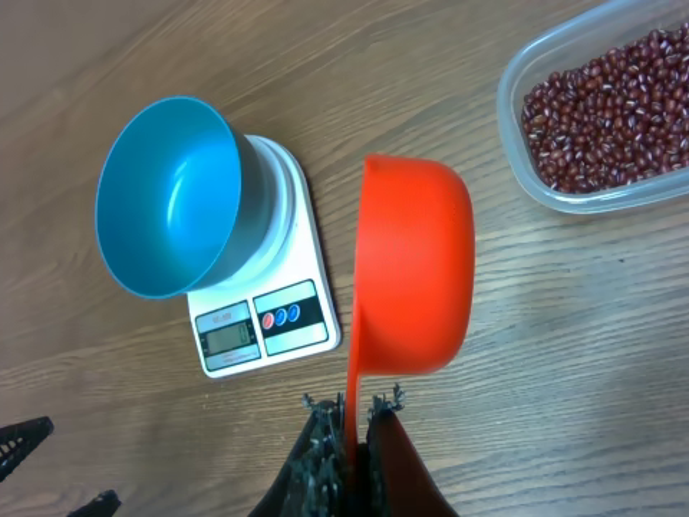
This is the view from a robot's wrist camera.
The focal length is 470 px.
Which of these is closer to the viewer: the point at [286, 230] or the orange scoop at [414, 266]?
orange scoop at [414, 266]
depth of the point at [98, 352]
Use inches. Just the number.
22.0
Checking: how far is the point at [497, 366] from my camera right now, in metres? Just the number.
0.343
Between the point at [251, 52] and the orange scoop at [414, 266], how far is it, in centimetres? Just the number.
47.6
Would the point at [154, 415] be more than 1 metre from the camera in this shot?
no
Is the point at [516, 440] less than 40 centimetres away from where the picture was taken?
yes
